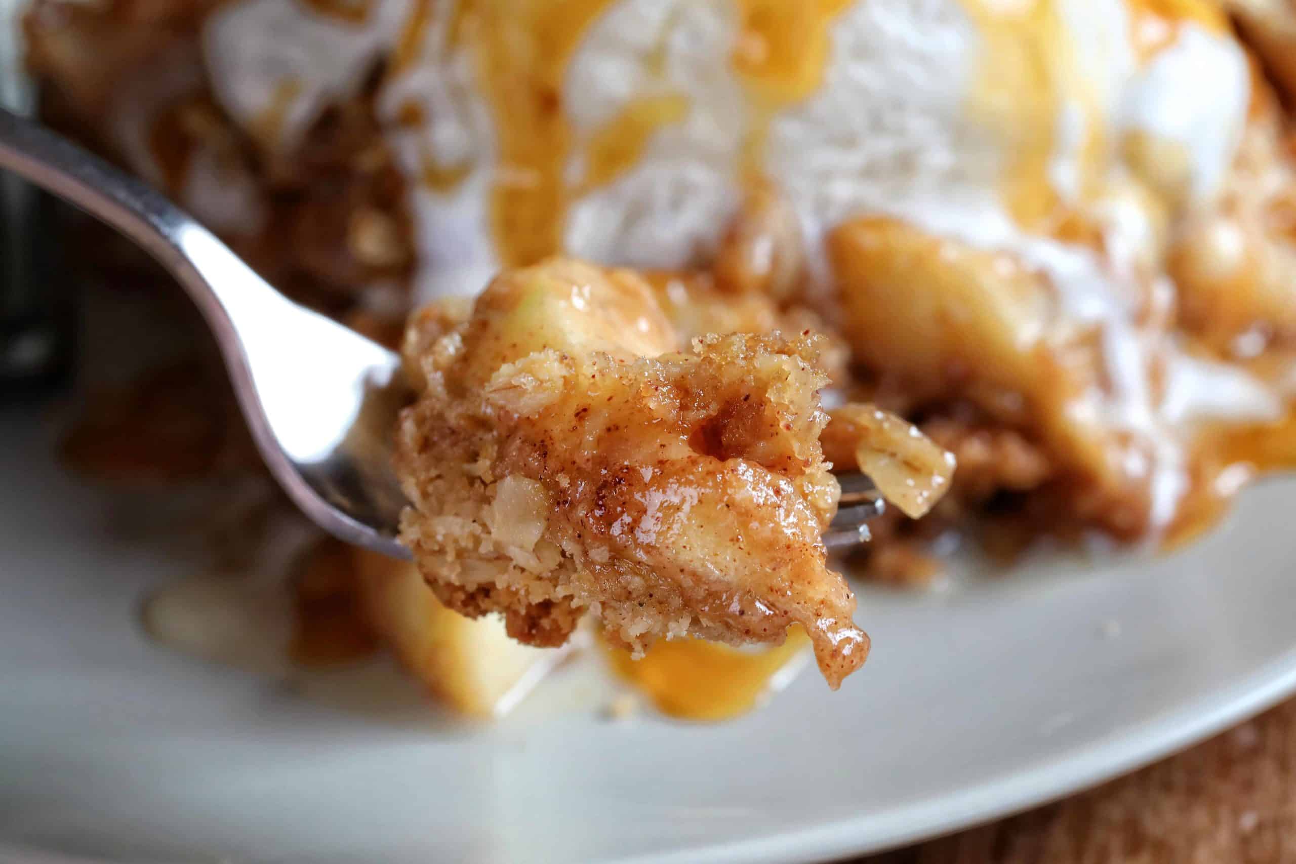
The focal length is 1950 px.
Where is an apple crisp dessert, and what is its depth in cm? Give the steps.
Position in the image: (626, 469)
Edge pixels: (420, 399), (922, 512)
Span in pixels = √((922 − 420)² + (512 − 399)²) = 515 px
True span ≈ 4.7 cm
Depth = focal length × true span / span in pixels = 1950 × 4.7 / 515 = 17.8 cm
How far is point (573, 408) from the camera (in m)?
0.179
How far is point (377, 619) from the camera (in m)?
0.250
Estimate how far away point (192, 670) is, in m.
0.246
